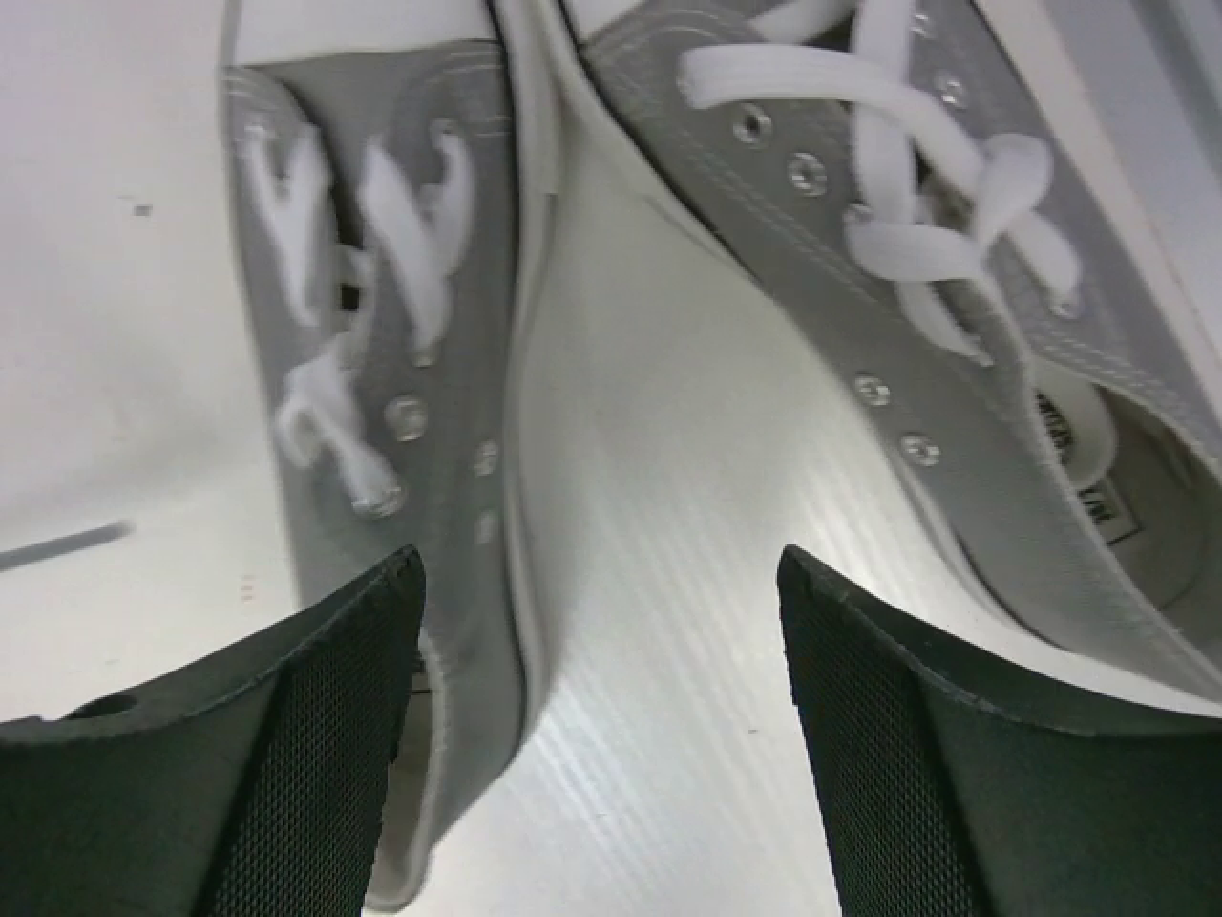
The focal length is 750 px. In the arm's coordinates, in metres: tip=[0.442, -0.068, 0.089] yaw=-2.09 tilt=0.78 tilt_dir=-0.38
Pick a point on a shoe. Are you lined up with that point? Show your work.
Shoe: pixel (951, 268)
Where the gripper would land, going straight down: (633, 508)
Error right in the image ≈ 0.063 m
Error up in the image ≈ 0.055 m
Image right, in the arm's axes = (cos(yaw), sin(yaw)) = (cos(-2.09), sin(-2.09)) = (-0.496, -0.868)
Image up, in the arm's axes = (-sin(yaw), cos(yaw)) = (0.868, -0.496)
Move = error right × image right + error up × image up = 0.063 × (-0.496, -0.868) + 0.055 × (0.868, -0.496) = (0.016, -0.082) m
Goal = tip + move = (0.442, -0.068) + (0.016, -0.082) = (0.458, -0.150) m
Length of the move = √(0.016² + (-0.082)²) = 0.084 m
Lined up (within 0.02 m)? 0.084 ≥ 0.02, so no
